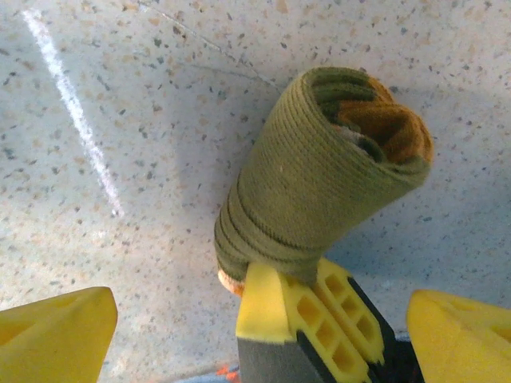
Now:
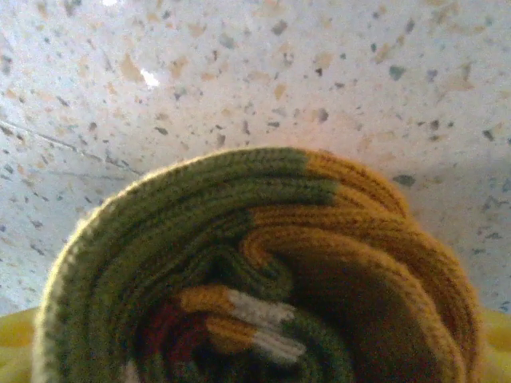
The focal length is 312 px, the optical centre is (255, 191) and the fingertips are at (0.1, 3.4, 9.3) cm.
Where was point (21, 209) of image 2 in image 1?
[150, 94]
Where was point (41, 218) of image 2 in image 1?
[163, 103]
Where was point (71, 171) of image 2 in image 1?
[209, 66]
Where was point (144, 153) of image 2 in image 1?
[266, 58]
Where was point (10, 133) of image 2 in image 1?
[178, 32]
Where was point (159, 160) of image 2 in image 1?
[273, 64]
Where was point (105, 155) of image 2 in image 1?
[240, 57]
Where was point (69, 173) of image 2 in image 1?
[206, 67]
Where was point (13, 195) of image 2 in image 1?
[150, 82]
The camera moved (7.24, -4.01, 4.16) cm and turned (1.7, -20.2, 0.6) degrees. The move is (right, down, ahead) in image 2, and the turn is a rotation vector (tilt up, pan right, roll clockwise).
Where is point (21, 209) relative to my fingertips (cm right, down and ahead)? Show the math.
In image 1: (150, 94)
Lens distortion: small
Without the rotation = (150, 94) rotated by (-1.7, 20.2, -0.6) degrees = (263, 109)
Disparity in x = 263 - 21 = 242 px
Pixels from centre = 263 - 255 = 8 px
Depth = (focal length * move right - pixels from centre * move ahead) / disparity = (312 * 7.24 - 8 * 4.16) / 242 = (2258.88 - 33.28) / 242 = 2225.6 / 242 = 9.2 cm
Right of the camera = (x - centre x) * depth / focal length = (21 - 255) * 9.2 / 312 = -6.9 cm
Down from the camera = (y - centre y) * depth / focal length = (209 - 191) * 9.2 / 312 = 0.5 cm
Offset = (right, down, depth) - fingertips = (-6.9, 0.5, 9.2) - (0.1, 3.4, 9.3) = (-7.0, -2.9, -0.1) cm
Is that point where the fingertips would close? no
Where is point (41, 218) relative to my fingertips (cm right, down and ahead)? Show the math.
In image 1: (163, 103)
Lens distortion: small
Without the rotation = (163, 103) rotated by (-1.7, 20.2, -0.6) degrees = (275, 117)
Disparity in x = 275 - 41 = 234 px
Pixels from centre = 275 - 255 = 20 px
Depth = (focal length * move right - pixels from centre * move ahead) / disparity = (312 * 7.24 - 20 * 4.16) / 234 = (2258.88 - 83.2) / 234 = 2175.68 / 234 = 9.3 cm
Right of the camera = (x - centre x) * depth / focal length = (41 - 255) * 9.3 / 312 = -6.4 cm
Down from the camera = (y - centre y) * depth / focal length = (218 - 191) * 9.3 / 312 = 0.8 cm
Offset = (right, down, depth) - fingertips = (-6.4, 0.8, 9.3) - (0.1, 3.4, 9.3) = (-6.5, -2.6, 0.0) cm
Is that point where the fingertips would close? no
